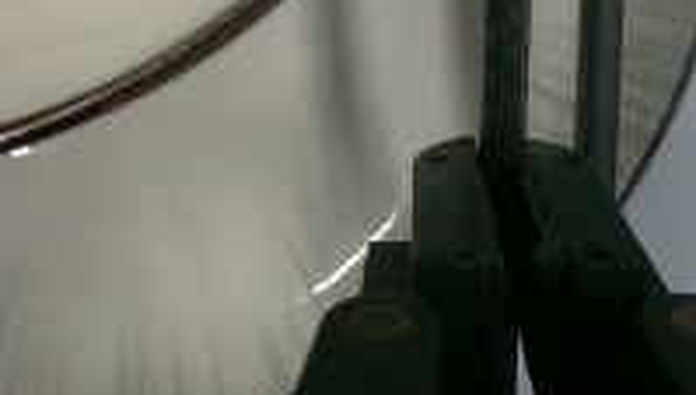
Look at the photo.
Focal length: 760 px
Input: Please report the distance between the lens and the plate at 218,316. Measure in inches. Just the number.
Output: 5.3
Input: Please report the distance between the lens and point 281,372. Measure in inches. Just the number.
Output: 5.2
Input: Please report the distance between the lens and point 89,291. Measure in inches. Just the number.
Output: 5.2
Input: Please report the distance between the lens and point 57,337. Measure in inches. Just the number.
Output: 5.1
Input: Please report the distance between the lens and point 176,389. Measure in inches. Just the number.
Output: 5.1
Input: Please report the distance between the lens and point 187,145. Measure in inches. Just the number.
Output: 5.0
